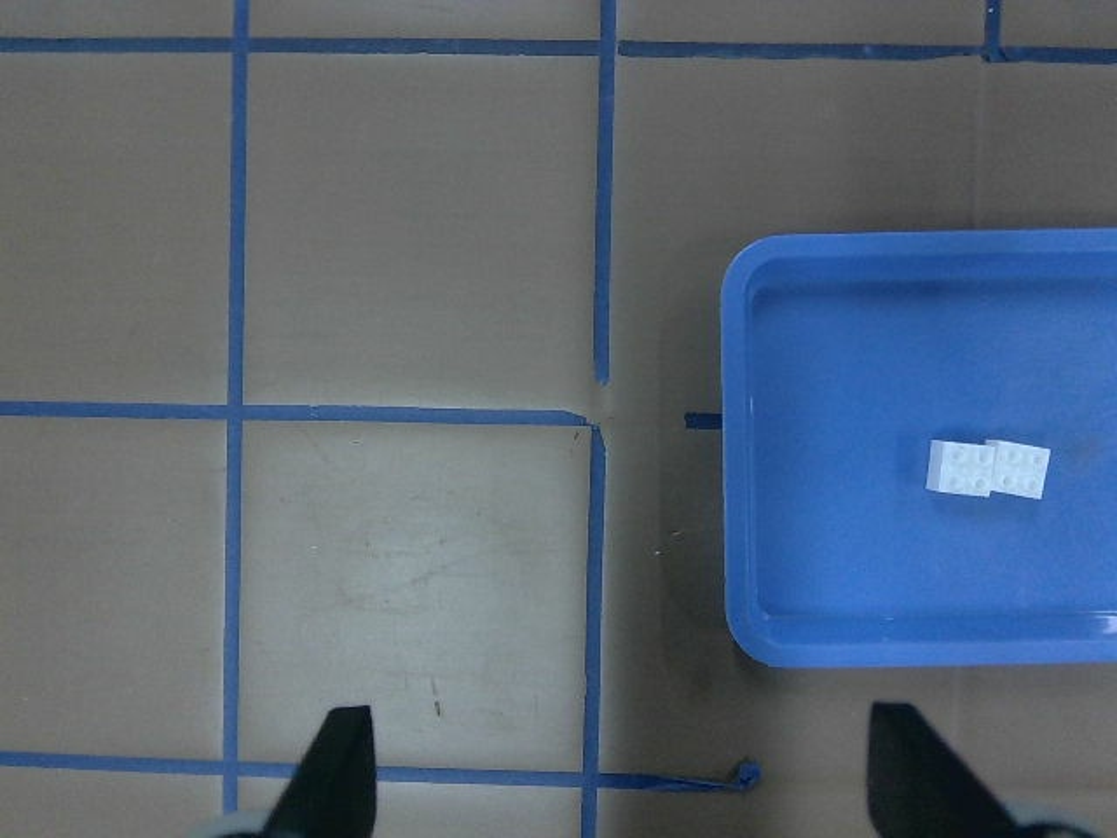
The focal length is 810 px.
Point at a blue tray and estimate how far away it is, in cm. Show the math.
Location: (870, 348)
Opposite edges: (919, 234), (919, 664)
Apparent size = 664 − 234 = 430 px
True size ≈ 26.5 cm
Distance = focal length × true size ÷ apparent size = 810 × 26.5 ÷ 430 = 49.9 cm
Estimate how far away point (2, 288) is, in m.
0.544
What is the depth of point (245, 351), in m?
0.541
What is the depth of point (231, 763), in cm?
54.7
